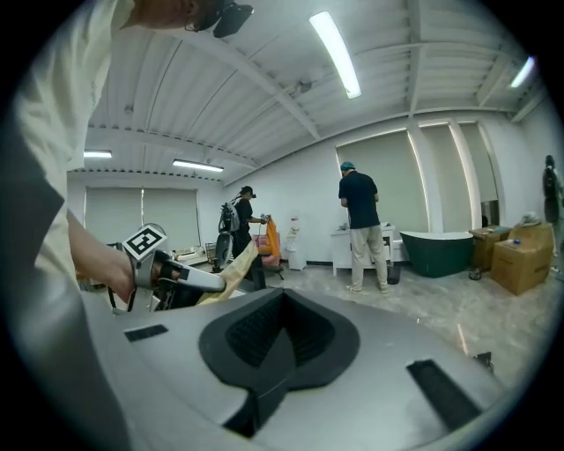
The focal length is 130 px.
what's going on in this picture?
a fisheye view of a bright white room with a metal ribbed ceiling, where a few people are standing around working, one of them close to the camera with a device on their wrist.
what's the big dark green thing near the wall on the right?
looks like a bathtub
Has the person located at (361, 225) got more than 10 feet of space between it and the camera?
Nope
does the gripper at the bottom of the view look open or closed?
it looks closed
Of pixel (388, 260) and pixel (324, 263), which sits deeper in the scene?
Pixel (324, 263)
